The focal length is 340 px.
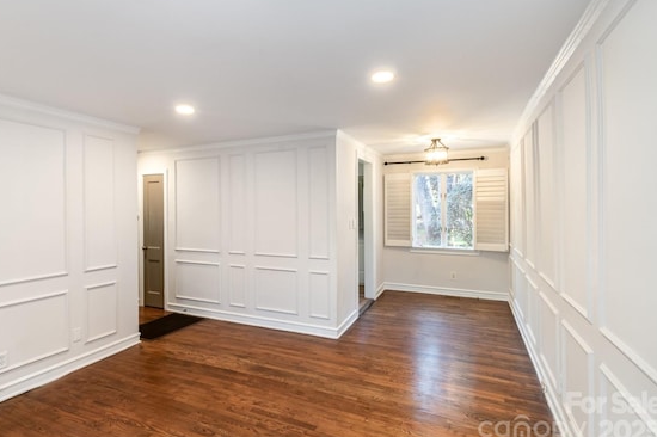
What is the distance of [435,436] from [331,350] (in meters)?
1.55

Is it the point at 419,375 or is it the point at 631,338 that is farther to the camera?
the point at 419,375

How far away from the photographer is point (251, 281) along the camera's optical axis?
4.51 m

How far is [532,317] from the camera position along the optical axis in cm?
355

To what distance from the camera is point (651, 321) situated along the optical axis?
1.28 metres

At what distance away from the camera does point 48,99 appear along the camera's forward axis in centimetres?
269

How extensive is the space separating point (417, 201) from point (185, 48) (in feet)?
16.3

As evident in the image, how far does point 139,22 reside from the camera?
5.25ft

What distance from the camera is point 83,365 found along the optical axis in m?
3.19

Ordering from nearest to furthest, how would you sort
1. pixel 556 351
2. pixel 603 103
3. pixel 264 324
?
pixel 603 103 < pixel 556 351 < pixel 264 324

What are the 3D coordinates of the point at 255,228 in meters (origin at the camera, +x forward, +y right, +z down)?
(4.45, -0.98, 0.13)

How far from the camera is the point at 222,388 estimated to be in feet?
9.45

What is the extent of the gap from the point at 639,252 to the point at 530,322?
8.54 feet

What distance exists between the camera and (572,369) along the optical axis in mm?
2191

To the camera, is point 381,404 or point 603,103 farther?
point 381,404

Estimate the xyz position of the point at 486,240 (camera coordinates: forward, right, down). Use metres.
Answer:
(5.68, 2.52, 0.34)

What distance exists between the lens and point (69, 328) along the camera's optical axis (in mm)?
3110

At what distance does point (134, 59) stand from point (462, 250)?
17.7ft

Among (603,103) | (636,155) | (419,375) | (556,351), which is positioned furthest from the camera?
(419,375)

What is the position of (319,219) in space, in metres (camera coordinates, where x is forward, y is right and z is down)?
(4.14, -0.12, 0.00)

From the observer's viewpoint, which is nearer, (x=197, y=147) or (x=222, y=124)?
(x=222, y=124)

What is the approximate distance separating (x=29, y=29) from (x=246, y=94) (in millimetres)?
1389

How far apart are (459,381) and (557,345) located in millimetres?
907
